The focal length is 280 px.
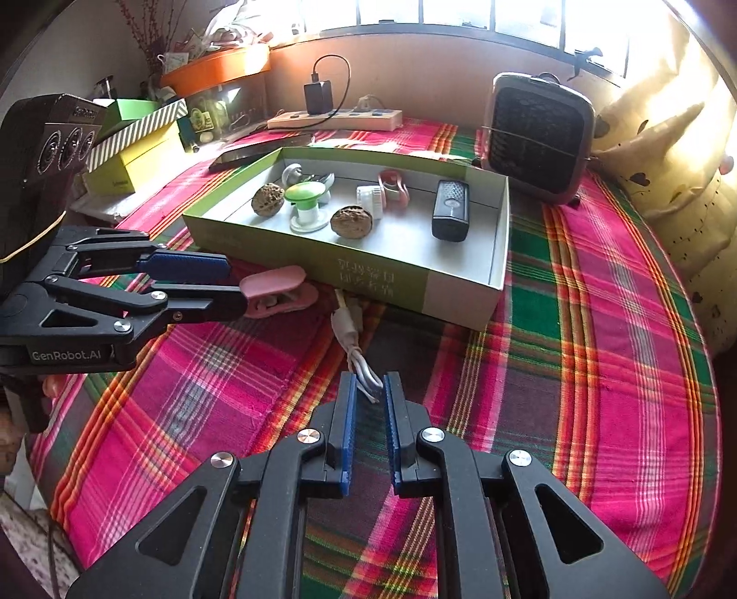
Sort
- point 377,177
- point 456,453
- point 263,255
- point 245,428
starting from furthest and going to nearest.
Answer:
point 377,177
point 263,255
point 245,428
point 456,453

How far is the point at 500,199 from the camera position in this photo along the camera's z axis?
0.725 feet

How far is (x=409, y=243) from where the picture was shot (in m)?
0.200

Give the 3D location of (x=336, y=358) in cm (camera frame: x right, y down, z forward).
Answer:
(-1.6, 2.6, 14.8)

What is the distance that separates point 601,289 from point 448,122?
0.472 m

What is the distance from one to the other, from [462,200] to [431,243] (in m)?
0.045

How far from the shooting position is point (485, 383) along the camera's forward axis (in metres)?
0.134

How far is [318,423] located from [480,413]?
3.20 inches

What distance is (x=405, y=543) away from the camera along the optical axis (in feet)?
0.289

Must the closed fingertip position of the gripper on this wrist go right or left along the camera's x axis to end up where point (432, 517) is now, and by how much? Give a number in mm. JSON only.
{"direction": "right", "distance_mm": 27}

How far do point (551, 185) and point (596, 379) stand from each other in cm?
20.1

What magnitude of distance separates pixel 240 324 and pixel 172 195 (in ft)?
1.003

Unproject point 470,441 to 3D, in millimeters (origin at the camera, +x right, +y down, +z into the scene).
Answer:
(48, 61, 116)

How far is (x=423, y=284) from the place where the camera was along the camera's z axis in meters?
0.142

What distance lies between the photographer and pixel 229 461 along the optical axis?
0.063 m

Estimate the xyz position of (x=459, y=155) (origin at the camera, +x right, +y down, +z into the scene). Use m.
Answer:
(0.127, -0.208, 0.329)

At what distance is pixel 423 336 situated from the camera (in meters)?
0.154

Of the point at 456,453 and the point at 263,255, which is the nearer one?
the point at 456,453

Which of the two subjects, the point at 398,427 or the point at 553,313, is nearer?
the point at 398,427

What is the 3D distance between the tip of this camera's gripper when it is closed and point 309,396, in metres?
0.031

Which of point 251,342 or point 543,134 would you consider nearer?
point 251,342

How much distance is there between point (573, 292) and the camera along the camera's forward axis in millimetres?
168

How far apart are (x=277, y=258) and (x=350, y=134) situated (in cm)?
32.9

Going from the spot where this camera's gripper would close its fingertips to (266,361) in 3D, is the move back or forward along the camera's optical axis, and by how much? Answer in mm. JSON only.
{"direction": "forward", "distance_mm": 19}

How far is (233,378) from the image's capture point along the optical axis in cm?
14.2

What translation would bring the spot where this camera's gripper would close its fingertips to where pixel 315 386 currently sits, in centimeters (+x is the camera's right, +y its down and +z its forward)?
(-2.7, 0.2, 0.9)

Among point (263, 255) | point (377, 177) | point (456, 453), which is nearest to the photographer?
point (456, 453)
